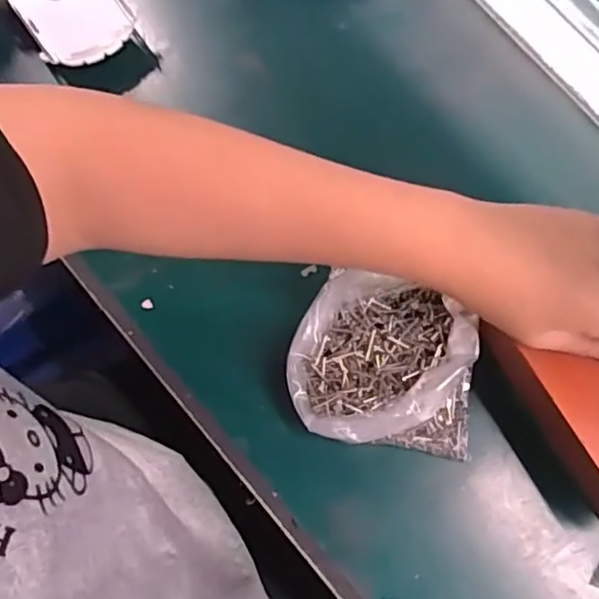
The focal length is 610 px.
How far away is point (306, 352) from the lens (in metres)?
0.368

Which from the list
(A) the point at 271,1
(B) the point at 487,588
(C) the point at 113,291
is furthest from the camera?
(A) the point at 271,1

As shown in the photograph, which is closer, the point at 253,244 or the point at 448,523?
the point at 253,244

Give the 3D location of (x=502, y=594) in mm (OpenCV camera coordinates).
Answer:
(126, 181, 343)

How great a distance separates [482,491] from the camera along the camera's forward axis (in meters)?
0.362

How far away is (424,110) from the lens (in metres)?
0.448

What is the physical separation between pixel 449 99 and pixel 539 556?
1.049 ft

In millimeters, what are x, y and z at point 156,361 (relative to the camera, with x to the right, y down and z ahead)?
(-86, 43, 408)

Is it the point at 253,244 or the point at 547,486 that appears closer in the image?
the point at 253,244

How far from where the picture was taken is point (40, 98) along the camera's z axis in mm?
316

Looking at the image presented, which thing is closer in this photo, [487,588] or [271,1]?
[487,588]

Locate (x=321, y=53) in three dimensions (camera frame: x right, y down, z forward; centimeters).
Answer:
(2.2, -17.2, 46.4)

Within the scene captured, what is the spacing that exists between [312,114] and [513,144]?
0.147 meters

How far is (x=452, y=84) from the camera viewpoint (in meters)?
0.452

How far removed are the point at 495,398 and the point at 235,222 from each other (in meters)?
0.194

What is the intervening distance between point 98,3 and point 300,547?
0.380 m

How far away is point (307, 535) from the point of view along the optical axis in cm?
36.4

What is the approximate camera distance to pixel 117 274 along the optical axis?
0.425 m

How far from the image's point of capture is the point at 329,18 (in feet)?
1.552

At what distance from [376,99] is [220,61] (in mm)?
117

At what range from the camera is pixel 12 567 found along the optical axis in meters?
0.260

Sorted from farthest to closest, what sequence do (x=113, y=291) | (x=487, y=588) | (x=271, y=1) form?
1. (x=271, y=1)
2. (x=113, y=291)
3. (x=487, y=588)

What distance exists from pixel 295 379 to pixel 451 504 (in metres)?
0.125
